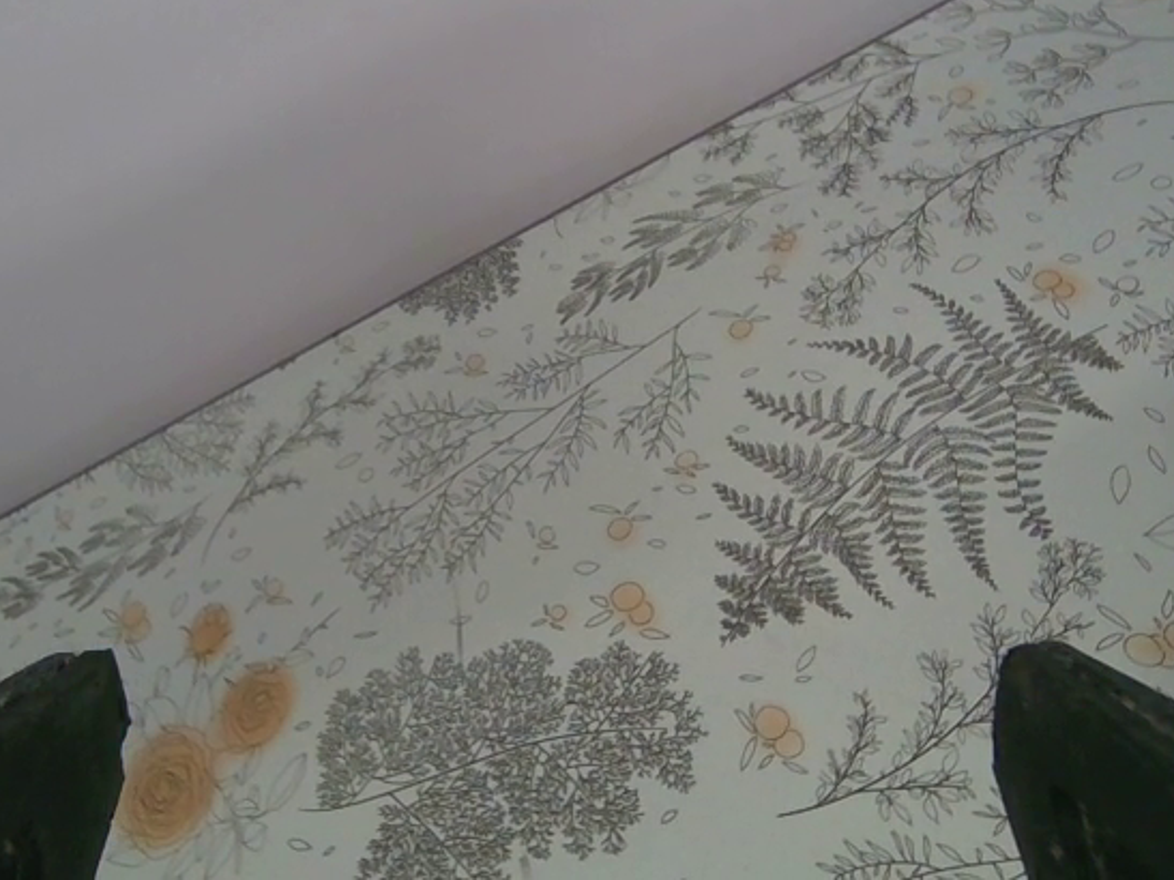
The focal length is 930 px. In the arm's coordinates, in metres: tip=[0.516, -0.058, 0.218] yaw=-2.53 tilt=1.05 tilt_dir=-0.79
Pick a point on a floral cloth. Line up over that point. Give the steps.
Floral cloth: pixel (951, 380)
Going straight down, the gripper lands at: (770, 871)
Gap right in the image ≈ 0.080 m
Gap up in the image ≈ 0.143 m
Image right, in the arm's axes = (cos(yaw), sin(yaw)) = (cos(-2.53), sin(-2.53)) = (-0.819, -0.574)
Image up, in the arm's axes = (-sin(yaw), cos(yaw)) = (0.574, -0.819)
Move = gap right × image right + gap up × image up = 0.080 × (-0.819, -0.574) + 0.143 × (0.574, -0.819) = (0.017, -0.163) m
New position = tip + move = (0.516, -0.058) + (0.017, -0.163) = (0.533, -0.221) m
Length of the move = √(0.017² + (-0.163)²) = 0.164 m
Lined up already (within 0.02 m)? 0.164 ≥ 0.02, so no
